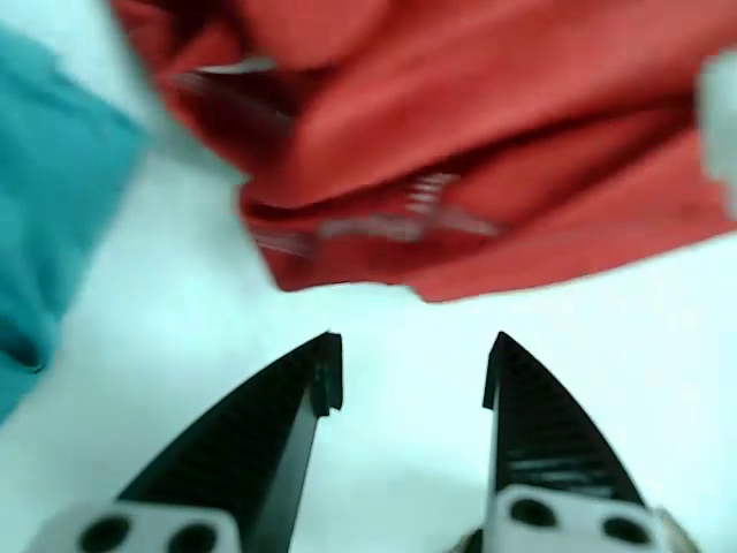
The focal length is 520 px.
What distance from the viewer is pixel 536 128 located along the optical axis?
147mm

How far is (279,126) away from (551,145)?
77 mm

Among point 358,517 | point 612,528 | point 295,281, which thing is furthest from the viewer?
point 358,517

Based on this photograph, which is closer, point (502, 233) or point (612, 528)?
point (612, 528)

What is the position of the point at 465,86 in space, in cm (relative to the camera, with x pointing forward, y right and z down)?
(13.5, 2.8, -4.7)

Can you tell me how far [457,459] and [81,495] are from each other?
148mm

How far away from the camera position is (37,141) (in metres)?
0.13

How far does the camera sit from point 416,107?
0.14 m

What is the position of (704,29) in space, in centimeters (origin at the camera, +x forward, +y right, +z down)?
(13.1, 8.8, -6.1)

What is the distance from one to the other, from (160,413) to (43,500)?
69 millimetres

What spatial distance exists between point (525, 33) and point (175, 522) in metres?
0.13

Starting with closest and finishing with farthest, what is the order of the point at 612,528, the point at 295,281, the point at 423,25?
the point at 612,528 → the point at 423,25 → the point at 295,281

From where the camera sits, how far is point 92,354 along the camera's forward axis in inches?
7.04

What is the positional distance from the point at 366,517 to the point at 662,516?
0.12 m

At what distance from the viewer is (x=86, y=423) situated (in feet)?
0.63

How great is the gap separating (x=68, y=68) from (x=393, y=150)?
9.0 centimetres

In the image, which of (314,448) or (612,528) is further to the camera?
(314,448)

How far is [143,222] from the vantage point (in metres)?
0.16

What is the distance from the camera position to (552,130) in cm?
14.9

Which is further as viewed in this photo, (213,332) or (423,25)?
(213,332)

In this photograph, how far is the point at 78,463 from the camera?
199 mm

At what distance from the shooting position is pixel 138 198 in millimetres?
157

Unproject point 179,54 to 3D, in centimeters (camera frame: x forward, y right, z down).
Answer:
(13.3, -4.5, -5.4)
